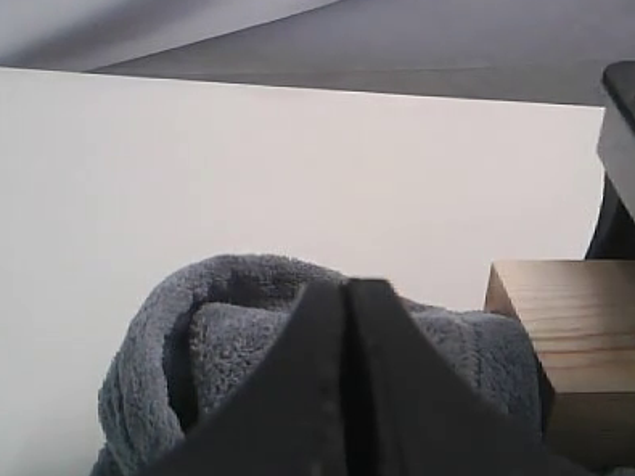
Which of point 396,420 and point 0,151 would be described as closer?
point 396,420

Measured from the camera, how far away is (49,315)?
0.40 metres

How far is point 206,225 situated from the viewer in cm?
46.5

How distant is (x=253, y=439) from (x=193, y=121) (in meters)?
0.50

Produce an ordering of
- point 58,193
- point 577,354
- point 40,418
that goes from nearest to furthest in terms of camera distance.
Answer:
point 577,354 < point 40,418 < point 58,193

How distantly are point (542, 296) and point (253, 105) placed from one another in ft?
1.26

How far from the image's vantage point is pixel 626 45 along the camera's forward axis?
1.15 meters

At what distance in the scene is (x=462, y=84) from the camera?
3.783 feet

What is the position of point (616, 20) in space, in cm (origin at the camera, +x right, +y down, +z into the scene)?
(43.3, -31.4, 111.4)

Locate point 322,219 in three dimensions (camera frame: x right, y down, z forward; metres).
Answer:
(0.003, -0.011, 0.477)

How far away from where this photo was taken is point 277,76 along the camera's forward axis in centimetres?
108.6

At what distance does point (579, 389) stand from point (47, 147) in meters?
0.41

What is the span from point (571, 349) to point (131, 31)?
89.2 cm

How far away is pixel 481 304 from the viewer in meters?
0.43

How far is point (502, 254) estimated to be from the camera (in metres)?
0.46

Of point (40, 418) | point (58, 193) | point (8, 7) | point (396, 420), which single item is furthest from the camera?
point (8, 7)

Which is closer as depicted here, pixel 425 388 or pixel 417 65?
pixel 425 388

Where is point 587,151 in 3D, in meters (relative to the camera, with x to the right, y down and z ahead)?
(0.193, -0.061, 0.558)

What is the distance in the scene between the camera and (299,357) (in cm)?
9.2

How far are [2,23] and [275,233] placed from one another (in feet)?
2.12

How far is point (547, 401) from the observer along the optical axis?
8.12 inches

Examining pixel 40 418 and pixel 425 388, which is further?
pixel 40 418

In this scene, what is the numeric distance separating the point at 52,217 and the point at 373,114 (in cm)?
24.2
